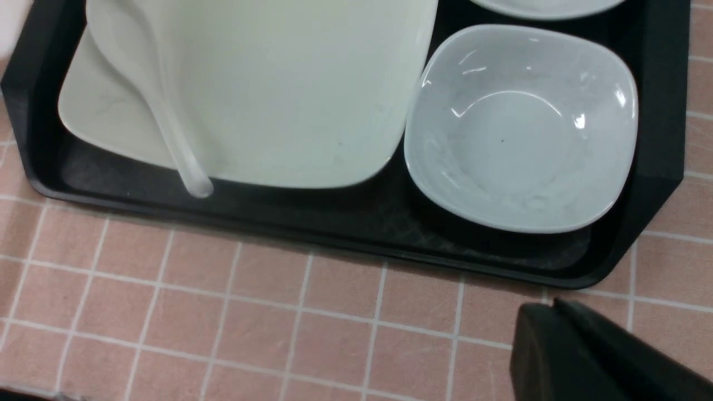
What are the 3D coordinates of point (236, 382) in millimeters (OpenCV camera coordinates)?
(-82, 109, 319)

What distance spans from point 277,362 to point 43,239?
190mm

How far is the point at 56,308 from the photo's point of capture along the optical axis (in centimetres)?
34.3

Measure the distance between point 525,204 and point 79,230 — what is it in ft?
0.992

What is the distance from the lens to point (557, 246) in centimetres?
31.4

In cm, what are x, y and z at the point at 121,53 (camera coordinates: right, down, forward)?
(-18.0, -11.4, 37.2)

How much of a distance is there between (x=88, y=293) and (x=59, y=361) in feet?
0.154

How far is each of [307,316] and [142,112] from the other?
0.191 meters

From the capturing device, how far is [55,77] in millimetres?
349

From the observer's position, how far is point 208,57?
0.375 metres

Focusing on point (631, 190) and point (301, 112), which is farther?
point (301, 112)

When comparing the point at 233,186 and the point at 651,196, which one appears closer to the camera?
the point at 651,196

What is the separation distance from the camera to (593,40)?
0.348 meters

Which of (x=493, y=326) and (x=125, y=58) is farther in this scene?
(x=125, y=58)

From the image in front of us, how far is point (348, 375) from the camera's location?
314mm

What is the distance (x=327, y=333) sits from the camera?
32.1 cm

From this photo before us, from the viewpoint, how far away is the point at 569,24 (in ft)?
1.158

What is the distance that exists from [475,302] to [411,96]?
0.447 ft

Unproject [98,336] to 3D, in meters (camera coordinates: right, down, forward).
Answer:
(-0.177, 0.084, 0.336)

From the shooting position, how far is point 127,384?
1.071 ft

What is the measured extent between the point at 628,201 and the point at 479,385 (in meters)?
0.139
